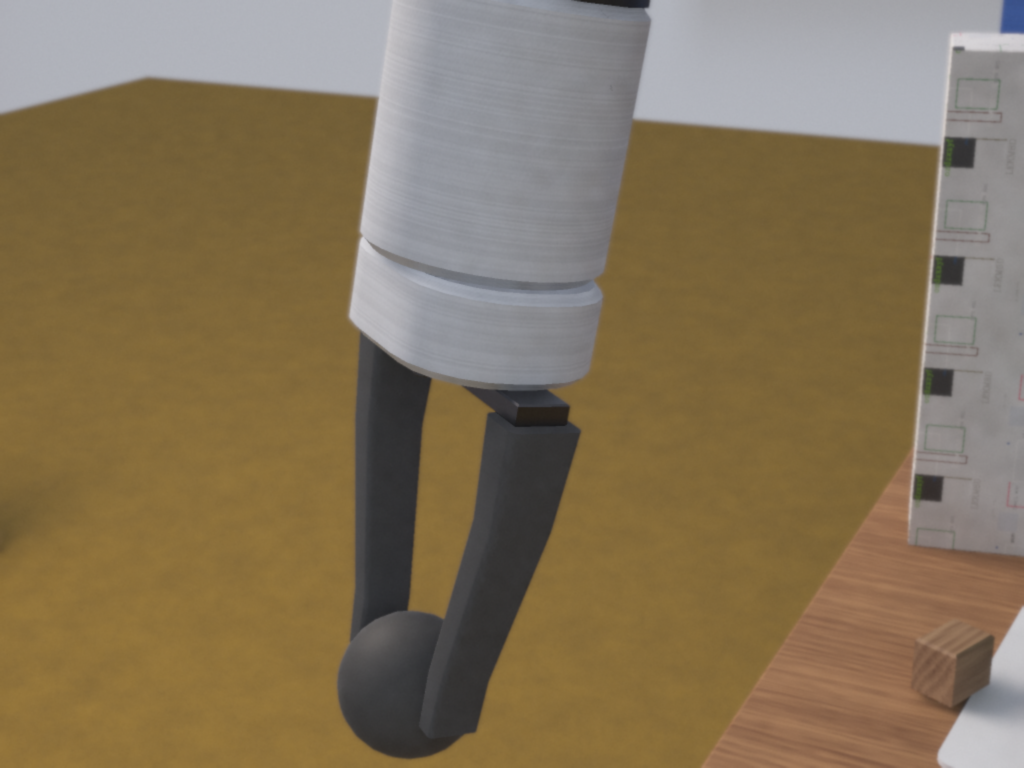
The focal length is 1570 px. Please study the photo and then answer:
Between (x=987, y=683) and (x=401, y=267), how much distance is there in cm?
48.1

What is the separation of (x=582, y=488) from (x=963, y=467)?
181.1 cm

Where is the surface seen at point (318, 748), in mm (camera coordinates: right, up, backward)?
(-243, -458, -1975)

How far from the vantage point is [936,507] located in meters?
0.906

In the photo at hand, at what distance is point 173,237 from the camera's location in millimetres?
4222

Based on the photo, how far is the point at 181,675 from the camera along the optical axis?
84.29 inches

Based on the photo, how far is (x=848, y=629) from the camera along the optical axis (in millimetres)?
829

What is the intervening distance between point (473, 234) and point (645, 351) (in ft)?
9.731

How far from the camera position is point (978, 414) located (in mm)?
881

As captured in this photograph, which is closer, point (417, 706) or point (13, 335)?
point (417, 706)

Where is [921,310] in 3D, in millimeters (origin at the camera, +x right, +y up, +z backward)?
(931, 167, -3578)

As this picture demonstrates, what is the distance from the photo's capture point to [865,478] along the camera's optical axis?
2.721m

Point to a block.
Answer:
(952, 662)

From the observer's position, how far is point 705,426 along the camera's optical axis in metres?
2.948

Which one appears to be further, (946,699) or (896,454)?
(896,454)

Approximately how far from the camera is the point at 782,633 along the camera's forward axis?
2.230 metres
